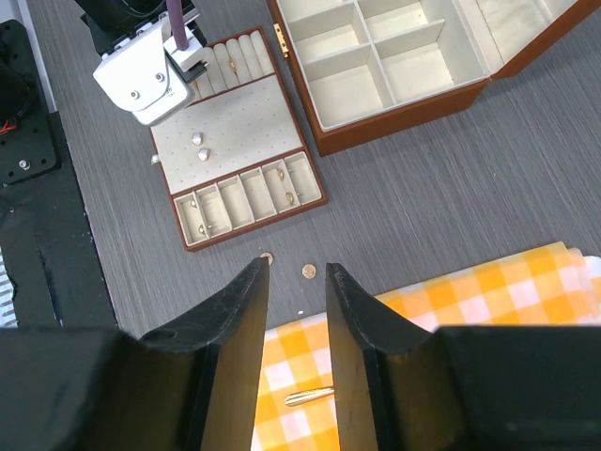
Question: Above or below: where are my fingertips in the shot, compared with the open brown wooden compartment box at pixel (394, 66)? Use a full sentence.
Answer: The fingertips appear below the open brown wooden compartment box at pixel (394, 66) in the shot.

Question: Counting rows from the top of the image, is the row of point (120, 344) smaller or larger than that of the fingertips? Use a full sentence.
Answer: The row number is larger for point (120, 344).

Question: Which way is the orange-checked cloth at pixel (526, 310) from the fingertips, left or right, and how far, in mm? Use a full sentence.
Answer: The left/right displacement of the orange-checked cloth at pixel (526, 310) relative to the tool tip is 227 mm to the right.

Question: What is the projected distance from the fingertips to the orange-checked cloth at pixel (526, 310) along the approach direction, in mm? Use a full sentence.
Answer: The orange-checked cloth at pixel (526, 310) lies ahead of the gripper tips, along the gripper axis, by 87 mm.

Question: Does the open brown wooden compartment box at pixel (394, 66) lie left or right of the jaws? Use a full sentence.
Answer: Relative to the end effector, the open brown wooden compartment box at pixel (394, 66) falls on the right.

